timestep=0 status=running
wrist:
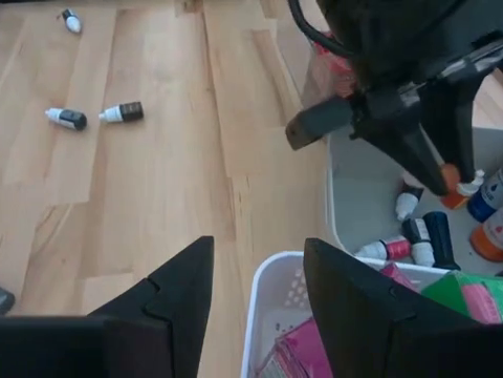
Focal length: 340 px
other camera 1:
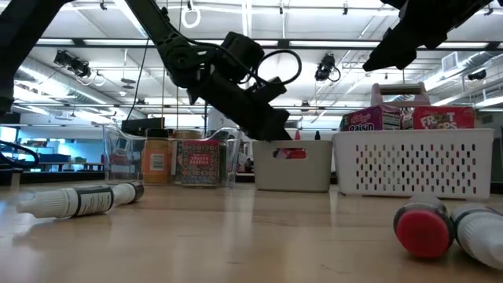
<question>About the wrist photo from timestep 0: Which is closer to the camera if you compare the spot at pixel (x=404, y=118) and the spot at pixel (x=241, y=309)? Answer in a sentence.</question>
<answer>The spot at pixel (x=404, y=118) is in front.</answer>
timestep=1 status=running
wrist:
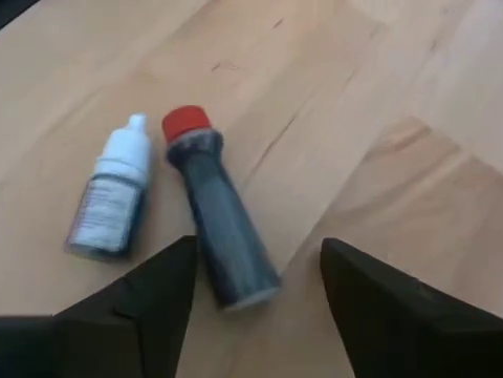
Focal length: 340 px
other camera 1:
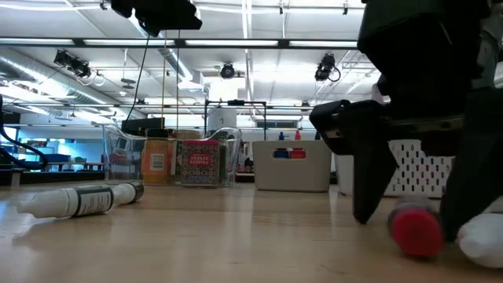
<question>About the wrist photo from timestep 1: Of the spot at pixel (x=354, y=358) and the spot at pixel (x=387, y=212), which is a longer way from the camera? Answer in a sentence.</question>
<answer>The spot at pixel (x=387, y=212) is the farther one.</answer>
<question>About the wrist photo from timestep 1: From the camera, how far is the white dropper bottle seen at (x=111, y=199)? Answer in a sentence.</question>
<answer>The camera is 0.094 meters from the white dropper bottle seen at (x=111, y=199).</answer>
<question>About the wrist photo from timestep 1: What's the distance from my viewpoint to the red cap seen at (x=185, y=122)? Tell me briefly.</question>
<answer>Estimated at 0.107 meters.</answer>
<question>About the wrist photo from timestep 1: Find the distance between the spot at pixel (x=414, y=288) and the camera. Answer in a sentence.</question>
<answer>It's 0.072 meters away.</answer>
